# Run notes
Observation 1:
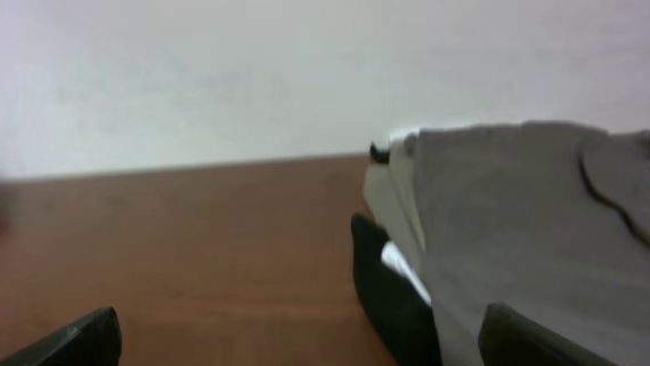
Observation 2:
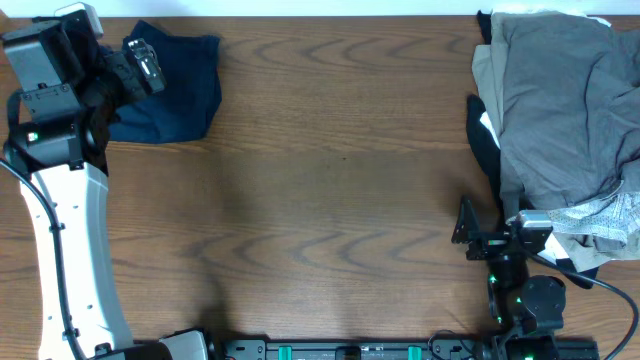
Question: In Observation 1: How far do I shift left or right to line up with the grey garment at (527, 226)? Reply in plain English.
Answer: Roughly 20 cm to the right for the grey garment at (527, 226).

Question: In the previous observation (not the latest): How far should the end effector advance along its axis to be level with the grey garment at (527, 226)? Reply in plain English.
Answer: Close to 21 cm.

